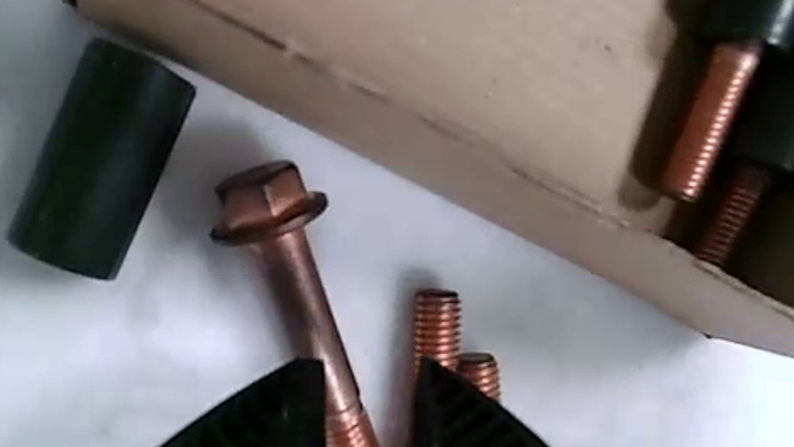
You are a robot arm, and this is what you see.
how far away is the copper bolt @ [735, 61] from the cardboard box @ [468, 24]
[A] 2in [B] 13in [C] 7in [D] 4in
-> A
